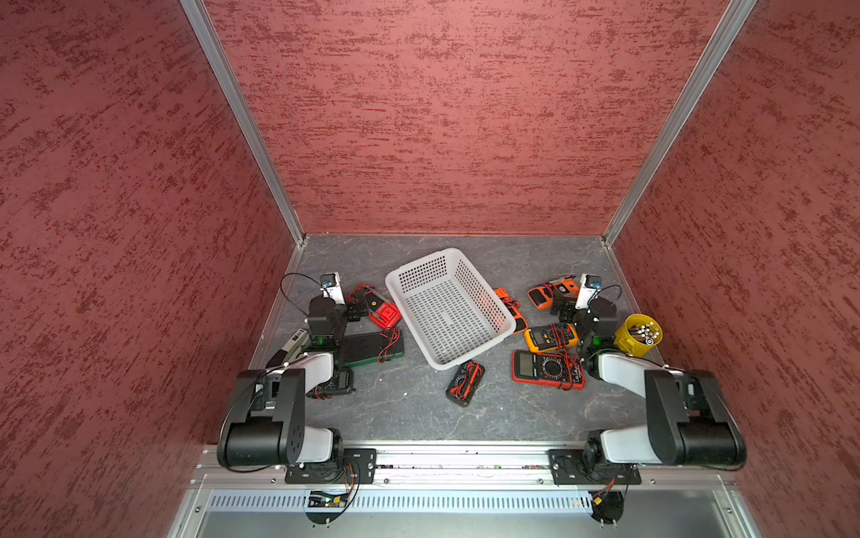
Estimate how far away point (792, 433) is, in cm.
62.1
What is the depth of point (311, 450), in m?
0.570
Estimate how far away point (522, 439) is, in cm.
79.9
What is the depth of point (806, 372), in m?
0.597
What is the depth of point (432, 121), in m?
0.920
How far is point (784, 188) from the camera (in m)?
0.638
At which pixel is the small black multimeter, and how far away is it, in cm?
(345, 381), 84.4 cm
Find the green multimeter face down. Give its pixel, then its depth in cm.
(359, 348), 91.5 cm
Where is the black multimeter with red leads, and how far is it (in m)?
(460, 390), 0.822 m
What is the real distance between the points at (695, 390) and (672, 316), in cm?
53.1
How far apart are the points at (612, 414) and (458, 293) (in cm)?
53.1
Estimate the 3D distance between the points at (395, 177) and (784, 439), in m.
1.126
